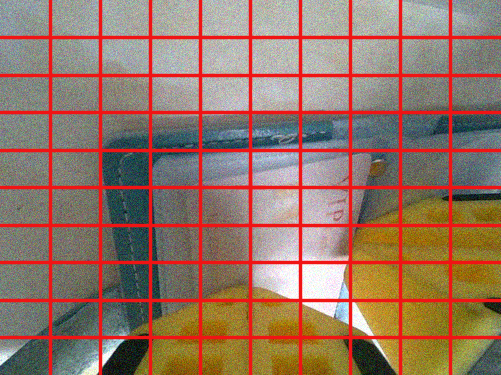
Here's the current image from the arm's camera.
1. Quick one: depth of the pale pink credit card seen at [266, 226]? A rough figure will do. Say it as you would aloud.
Eight centimetres
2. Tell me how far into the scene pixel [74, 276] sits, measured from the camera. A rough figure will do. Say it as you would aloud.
Seven centimetres
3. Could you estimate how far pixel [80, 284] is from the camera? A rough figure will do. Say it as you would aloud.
Eight centimetres
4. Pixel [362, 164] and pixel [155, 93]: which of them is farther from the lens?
Pixel [362, 164]
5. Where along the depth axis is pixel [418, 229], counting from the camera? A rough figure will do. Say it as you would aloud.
Nine centimetres
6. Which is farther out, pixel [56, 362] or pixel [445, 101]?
Pixel [445, 101]
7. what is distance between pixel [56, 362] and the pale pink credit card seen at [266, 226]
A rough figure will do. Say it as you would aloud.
Six centimetres
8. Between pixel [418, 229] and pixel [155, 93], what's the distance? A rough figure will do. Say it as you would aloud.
Eight centimetres
